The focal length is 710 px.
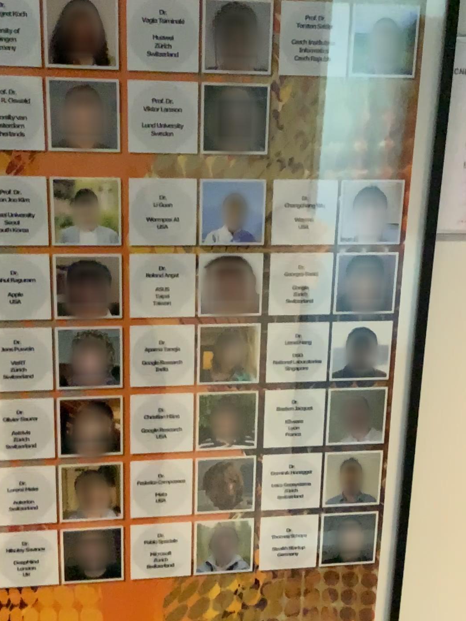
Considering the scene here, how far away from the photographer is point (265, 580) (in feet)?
2.89

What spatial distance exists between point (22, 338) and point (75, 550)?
262mm

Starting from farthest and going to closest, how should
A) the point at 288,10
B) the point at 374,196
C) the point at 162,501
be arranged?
the point at 162,501
the point at 374,196
the point at 288,10

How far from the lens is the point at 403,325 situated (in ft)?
2.68

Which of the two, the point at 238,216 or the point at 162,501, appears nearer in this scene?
the point at 238,216

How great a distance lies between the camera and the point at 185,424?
0.81m

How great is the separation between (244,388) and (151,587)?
0.27m

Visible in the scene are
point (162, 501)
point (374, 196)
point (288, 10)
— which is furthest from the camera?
point (162, 501)

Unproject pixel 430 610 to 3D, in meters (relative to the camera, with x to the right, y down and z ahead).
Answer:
(0.26, 0.39, 0.96)

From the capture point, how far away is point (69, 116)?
70 cm

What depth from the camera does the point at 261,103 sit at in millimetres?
721

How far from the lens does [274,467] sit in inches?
33.1

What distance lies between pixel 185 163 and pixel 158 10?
0.15 metres

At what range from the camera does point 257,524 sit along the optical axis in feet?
2.82

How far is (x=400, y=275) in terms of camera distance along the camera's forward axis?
0.79 metres

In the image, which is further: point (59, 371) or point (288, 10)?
point (59, 371)

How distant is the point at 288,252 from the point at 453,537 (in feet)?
1.49

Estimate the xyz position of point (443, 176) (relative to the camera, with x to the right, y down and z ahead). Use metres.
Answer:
(0.24, -0.15, 0.79)

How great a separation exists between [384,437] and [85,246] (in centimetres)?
41

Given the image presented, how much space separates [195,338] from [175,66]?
0.94ft

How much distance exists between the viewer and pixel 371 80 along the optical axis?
2.40 ft

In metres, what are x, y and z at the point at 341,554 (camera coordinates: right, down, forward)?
(0.13, 0.30, 0.88)
